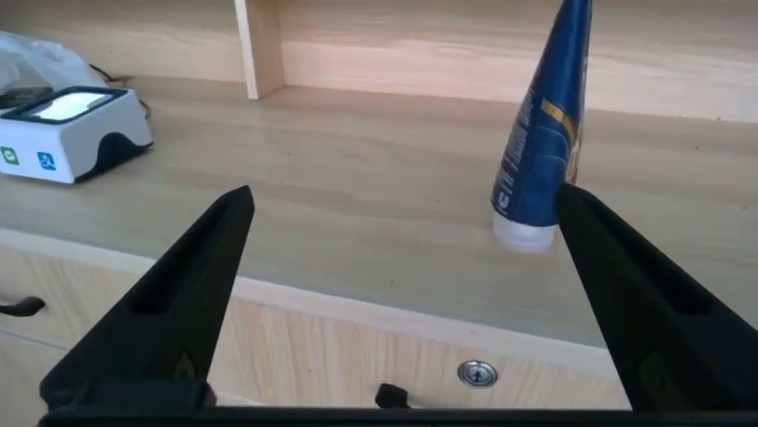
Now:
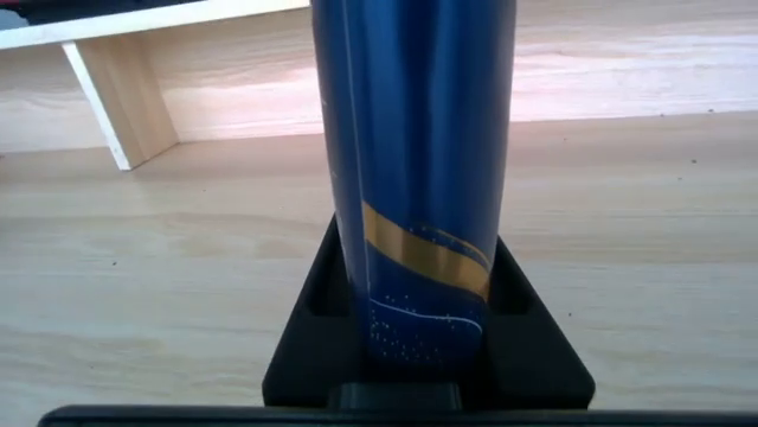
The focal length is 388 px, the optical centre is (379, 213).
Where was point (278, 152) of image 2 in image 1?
[379, 103]
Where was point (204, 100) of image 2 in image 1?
[317, 54]
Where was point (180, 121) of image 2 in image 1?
[293, 68]
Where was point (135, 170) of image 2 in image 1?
[260, 100]
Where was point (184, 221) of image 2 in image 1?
[324, 137]
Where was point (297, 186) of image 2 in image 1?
[403, 127]
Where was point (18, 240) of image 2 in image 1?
[200, 134]
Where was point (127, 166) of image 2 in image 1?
[256, 97]
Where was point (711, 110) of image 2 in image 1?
[718, 118]
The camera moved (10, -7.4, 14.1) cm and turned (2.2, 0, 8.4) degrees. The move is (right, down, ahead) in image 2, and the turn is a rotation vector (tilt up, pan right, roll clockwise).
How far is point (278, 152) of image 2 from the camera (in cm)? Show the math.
In image 1: (379, 103)
Lens distortion: small
Without the rotation = (379, 103) rotated by (-2.2, 0, -8.4) degrees = (364, 120)
Parallax in x = 364 − 278 = 86 px
Pixels from centre = 364 − 379 = -15 px
Depth = (focal length × move right − pixels from centre × move ahead) ÷ parallax = (388 × 10 − (-15) × 14.1) ÷ 86 = (3880 − (-211.5)) ÷ 86 = 4091.5 ÷ 86 = 47.6 cm
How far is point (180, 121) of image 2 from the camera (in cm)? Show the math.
In image 1: (293, 68)
Lens distortion: small
Without the rotation = (293, 68) rotated by (-2.2, 0, -8.4) degrees = (275, 99)
Parallax in x = 275 − 180 = 95 px
Pixels from centre = 275 − 379 = -104 px
Depth = (focal length × move right − pixels from centre × move ahead) ÷ parallax = (388 × 10 − (-104) × 14.1) ÷ 95 = (3880 − (-1466.4)) ÷ 95 = 5346.4 ÷ 95 = 56.3 cm
